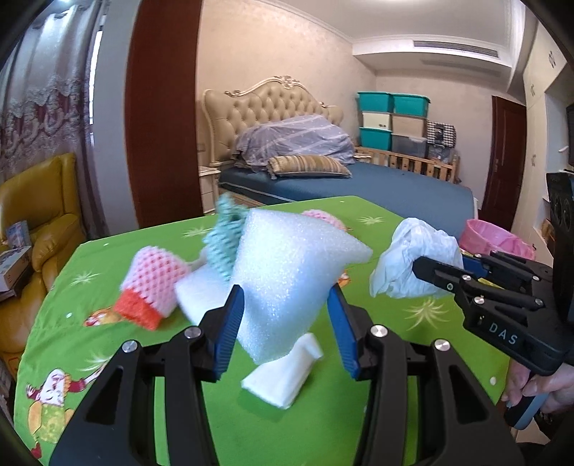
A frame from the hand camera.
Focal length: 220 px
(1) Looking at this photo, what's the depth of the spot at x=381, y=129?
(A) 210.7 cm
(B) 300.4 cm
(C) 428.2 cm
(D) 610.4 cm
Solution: (B)
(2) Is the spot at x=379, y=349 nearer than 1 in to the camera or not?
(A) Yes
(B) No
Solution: (B)
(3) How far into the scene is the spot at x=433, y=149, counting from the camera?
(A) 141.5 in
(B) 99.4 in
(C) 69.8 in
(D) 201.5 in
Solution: (B)
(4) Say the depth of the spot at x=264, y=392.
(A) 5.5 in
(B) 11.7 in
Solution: (A)
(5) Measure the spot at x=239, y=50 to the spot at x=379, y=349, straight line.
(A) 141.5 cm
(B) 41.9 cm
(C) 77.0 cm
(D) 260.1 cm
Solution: (D)
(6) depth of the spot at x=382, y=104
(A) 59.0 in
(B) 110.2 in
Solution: (B)
